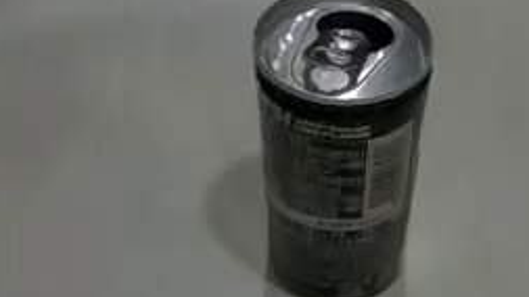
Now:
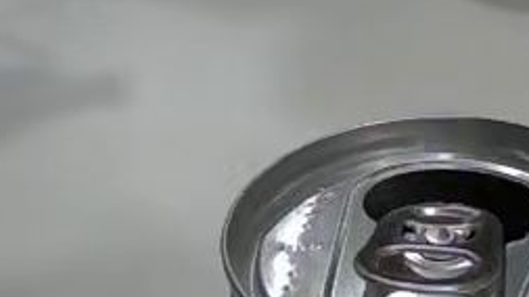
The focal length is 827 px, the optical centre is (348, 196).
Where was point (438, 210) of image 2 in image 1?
[346, 32]
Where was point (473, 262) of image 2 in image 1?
[352, 57]
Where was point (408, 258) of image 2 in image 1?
[327, 52]
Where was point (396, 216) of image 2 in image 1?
[328, 32]
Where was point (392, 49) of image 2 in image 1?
out of view
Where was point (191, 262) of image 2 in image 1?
[233, 17]
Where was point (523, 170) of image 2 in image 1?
[389, 19]
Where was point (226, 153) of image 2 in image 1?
out of view
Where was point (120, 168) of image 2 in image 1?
out of view
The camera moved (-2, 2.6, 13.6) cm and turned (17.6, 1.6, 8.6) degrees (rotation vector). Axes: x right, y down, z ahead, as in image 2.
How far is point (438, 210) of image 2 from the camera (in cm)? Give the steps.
In image 1: (346, 32)
Lens distortion: small
With the camera's turn undone = (346, 32) rotated by (-17.6, -1.6, -8.6) degrees = (318, 291)
Parallax in x = 318 − 438 = -120 px
Pixels from centre = 318 − 348 = -30 px
Depth = (focal length × move right − pixels from centre × move ahead) ÷ parallax = (827 × (-2) − (-30) × 13.6) ÷ (-120) = (-1654 − (-408)) ÷ (-120) = -1246 ÷ (-120) = 10.4 cm
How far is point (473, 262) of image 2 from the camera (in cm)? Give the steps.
In image 1: (352, 57)
Lens distortion: small
With the camera's turn undone = (352, 57) rotated by (-17.6, -1.6, -8.6) degrees = (327, 315)
Parallax in x = 327 − 473 = -146 px
Pixels from centre = 327 − 348 = -21 px
Depth = (focal length × move right − pixels from centre × move ahead) ÷ parallax = (827 × (-2) − (-21) × 13.6) ÷ (-146) = (-1654 − (-285.6)) ÷ (-146) = -1368.4 ÷ (-146) = 9.4 cm
